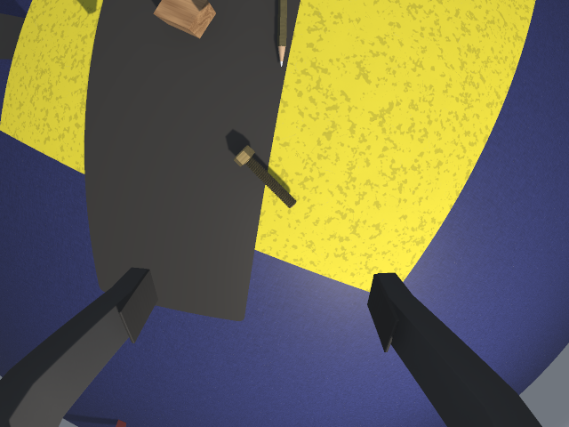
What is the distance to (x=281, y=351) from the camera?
4.700 ft

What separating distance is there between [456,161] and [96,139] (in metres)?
0.437

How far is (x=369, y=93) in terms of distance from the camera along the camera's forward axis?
10.32 inches

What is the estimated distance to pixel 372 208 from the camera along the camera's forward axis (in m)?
0.311

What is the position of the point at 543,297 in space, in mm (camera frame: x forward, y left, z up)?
(1469, -2129, -690)

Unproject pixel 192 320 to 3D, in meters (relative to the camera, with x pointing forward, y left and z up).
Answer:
(1.328, 0.488, -0.568)

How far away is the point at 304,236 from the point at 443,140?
20.4cm

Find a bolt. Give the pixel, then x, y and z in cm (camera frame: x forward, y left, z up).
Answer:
(264, 175), at (27.7, 2.0, 3.8)

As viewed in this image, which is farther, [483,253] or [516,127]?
[483,253]

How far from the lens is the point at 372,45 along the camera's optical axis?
0.242 metres

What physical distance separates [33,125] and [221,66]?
11.03 inches

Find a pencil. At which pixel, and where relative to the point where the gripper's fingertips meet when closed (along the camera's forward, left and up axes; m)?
(282, 28), offset (0.108, -0.009, 0.214)

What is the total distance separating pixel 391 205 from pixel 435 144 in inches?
3.57

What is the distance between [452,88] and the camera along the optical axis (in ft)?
0.846

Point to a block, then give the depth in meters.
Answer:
(187, 15), 0.190 meters

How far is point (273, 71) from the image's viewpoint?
250mm

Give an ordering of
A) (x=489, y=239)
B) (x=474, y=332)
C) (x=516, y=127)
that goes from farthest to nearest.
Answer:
(x=474, y=332)
(x=489, y=239)
(x=516, y=127)

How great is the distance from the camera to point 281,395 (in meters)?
1.623

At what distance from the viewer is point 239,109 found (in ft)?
0.864

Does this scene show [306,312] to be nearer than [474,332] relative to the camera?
Yes
